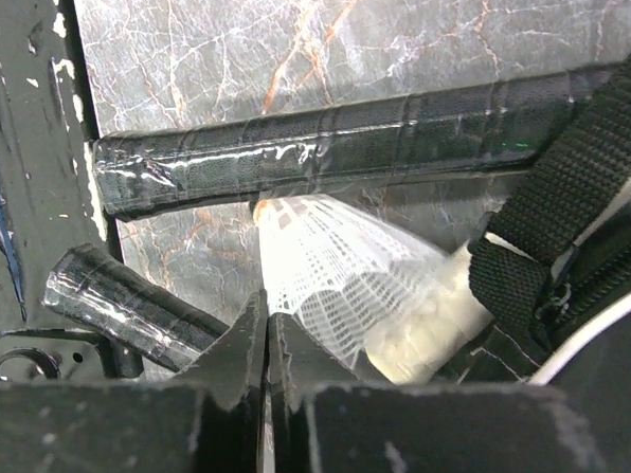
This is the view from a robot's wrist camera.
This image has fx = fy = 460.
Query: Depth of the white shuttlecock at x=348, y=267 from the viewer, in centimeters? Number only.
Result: 13.7
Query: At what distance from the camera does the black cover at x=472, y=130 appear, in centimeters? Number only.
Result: 12.0
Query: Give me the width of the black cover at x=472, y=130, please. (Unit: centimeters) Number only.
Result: 2.3
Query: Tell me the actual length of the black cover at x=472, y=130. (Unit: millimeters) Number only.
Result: 135
